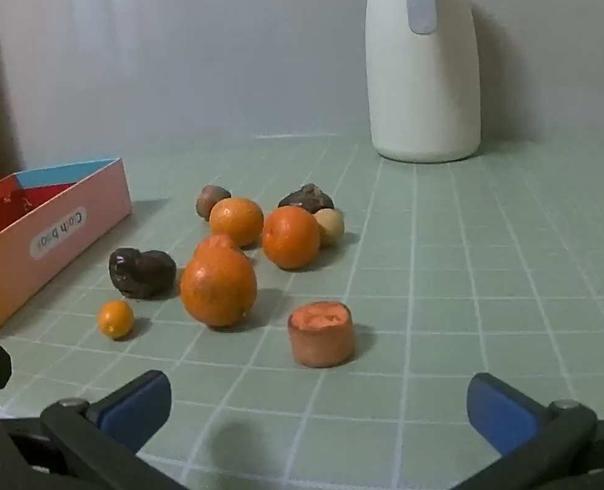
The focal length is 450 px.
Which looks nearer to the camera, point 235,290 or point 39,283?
point 235,290

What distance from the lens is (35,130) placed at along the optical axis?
0.755m

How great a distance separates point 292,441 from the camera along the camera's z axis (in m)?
0.163

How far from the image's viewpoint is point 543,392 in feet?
0.534

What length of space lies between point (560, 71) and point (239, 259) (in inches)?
20.03

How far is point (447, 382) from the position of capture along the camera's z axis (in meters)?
0.180

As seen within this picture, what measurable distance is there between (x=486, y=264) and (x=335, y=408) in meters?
0.148

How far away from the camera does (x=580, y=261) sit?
25.7 cm

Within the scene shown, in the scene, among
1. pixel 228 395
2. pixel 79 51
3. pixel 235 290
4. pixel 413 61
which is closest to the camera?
pixel 228 395

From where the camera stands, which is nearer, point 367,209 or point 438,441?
point 438,441

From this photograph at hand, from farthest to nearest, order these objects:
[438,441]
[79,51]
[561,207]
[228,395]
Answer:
[79,51]
[561,207]
[228,395]
[438,441]

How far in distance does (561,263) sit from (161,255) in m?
0.256

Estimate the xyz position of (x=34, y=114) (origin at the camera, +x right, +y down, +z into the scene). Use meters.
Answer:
(-0.510, -0.254, 0.741)

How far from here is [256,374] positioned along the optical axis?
20.2cm

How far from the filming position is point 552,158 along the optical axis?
1.543 ft

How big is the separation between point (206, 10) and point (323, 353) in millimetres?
573

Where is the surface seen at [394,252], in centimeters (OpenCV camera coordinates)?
(6.1, 0.5, 29.8)

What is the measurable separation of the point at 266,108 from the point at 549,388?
0.553 meters

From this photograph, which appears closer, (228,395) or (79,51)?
(228,395)

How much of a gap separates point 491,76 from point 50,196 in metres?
0.555

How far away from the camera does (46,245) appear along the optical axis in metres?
0.319

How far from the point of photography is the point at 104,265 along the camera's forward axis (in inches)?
13.36

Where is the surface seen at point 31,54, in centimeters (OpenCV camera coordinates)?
(-50.4, -36.0, 69.0)
